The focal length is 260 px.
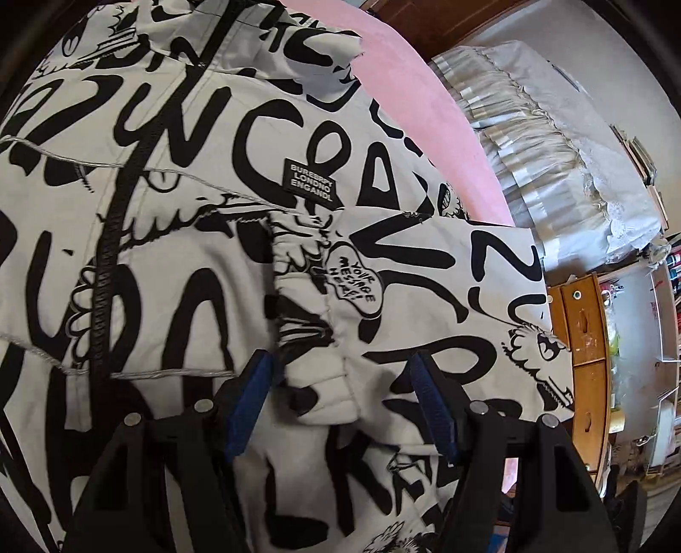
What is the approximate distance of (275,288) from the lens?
0.13 meters

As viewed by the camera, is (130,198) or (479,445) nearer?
(479,445)

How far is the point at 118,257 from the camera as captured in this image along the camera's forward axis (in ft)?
0.31

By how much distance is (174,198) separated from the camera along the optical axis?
117mm

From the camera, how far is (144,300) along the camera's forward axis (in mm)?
99

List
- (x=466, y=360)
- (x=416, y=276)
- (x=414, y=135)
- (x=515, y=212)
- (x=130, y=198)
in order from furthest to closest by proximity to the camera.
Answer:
(x=515, y=212) → (x=414, y=135) → (x=416, y=276) → (x=466, y=360) → (x=130, y=198)

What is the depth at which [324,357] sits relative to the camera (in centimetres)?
12.1

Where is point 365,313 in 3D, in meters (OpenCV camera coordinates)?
(0.017, 0.016, 0.165)

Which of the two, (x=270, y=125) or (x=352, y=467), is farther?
(x=270, y=125)

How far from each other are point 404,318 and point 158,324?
0.15 m

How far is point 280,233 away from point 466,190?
335 mm

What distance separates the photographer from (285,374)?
0.11 m

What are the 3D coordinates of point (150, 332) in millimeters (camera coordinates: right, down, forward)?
(-87, 20, 96)

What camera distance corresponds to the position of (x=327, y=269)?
156 mm

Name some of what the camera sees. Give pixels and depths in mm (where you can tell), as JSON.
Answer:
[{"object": "white frilled cover", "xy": [553, 153]}, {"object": "wooden dresser", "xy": [590, 340]}, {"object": "small black label", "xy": [311, 183], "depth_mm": 178}, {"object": "black-and-white lettered jacket", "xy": [179, 264], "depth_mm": 112}]

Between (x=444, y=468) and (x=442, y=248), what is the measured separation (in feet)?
0.61

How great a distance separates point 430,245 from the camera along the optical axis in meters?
0.21

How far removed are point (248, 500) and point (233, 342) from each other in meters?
0.08
